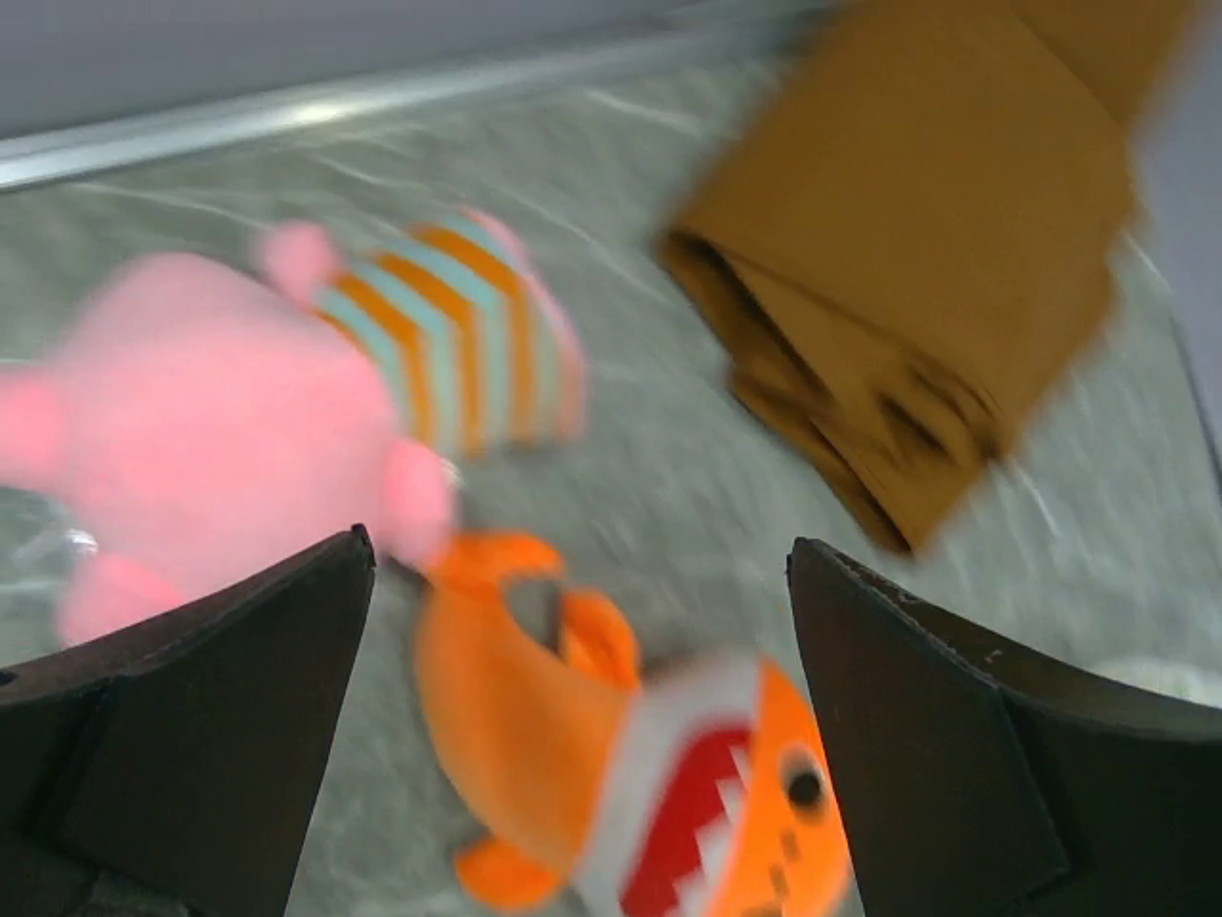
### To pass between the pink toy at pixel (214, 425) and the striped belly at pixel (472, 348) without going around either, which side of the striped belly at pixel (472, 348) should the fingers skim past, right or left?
left

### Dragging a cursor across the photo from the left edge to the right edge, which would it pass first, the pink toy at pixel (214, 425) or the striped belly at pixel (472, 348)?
the pink toy

